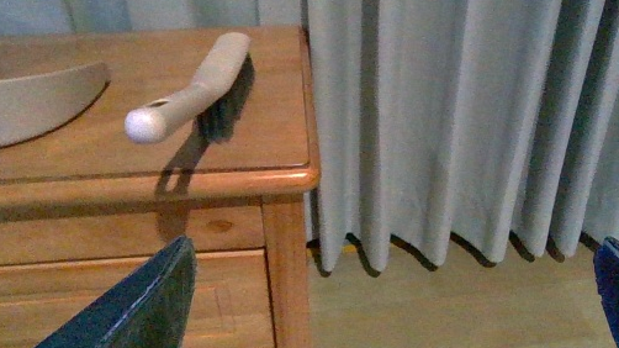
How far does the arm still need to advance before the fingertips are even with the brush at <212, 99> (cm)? 32.4 cm
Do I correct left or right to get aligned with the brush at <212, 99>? Left
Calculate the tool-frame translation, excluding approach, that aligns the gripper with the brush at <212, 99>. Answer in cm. Left 13.3 cm and down 11.4 cm
